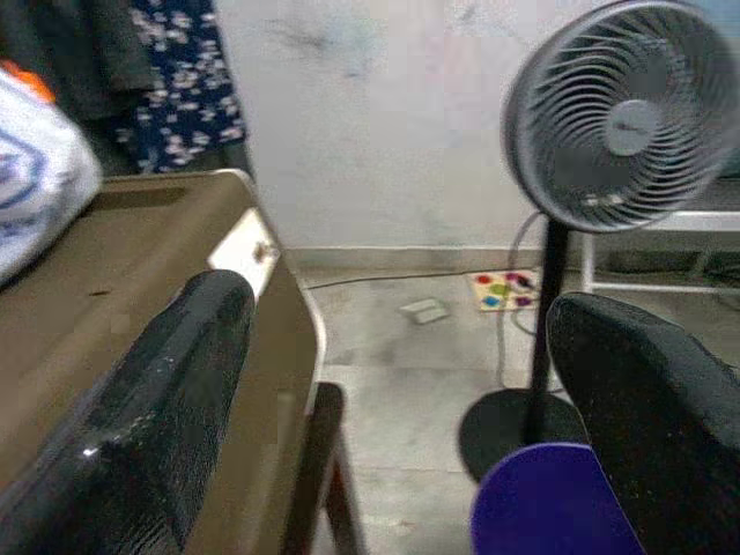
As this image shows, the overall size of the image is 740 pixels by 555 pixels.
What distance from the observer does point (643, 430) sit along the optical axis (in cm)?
7.1

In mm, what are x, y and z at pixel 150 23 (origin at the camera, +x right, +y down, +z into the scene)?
(-430, -494, 904)

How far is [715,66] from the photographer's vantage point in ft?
1.682

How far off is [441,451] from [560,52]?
2.471 ft

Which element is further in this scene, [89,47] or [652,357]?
[89,47]

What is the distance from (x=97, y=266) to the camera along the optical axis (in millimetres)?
313

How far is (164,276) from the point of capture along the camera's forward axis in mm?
280

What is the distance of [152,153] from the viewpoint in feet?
2.955

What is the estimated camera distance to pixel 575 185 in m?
0.569

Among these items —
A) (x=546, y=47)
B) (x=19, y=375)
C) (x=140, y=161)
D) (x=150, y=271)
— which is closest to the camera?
(x=19, y=375)

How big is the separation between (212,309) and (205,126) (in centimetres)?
113.4

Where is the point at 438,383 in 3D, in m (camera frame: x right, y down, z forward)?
(0.154, 0.246, 1.114)

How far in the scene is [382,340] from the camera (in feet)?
4.115

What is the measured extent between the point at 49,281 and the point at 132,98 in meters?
0.659

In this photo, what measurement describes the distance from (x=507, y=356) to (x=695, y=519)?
45.65 inches

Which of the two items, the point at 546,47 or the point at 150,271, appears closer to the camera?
the point at 150,271

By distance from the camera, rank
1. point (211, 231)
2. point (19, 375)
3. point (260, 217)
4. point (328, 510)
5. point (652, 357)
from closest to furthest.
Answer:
point (652, 357)
point (19, 375)
point (211, 231)
point (260, 217)
point (328, 510)

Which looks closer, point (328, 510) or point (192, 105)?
point (328, 510)

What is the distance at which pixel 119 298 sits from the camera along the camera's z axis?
246 millimetres

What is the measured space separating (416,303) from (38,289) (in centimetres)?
112.9

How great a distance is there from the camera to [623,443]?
7.6 cm

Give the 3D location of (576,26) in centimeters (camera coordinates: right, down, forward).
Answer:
(21.7, -27.1, 50.0)
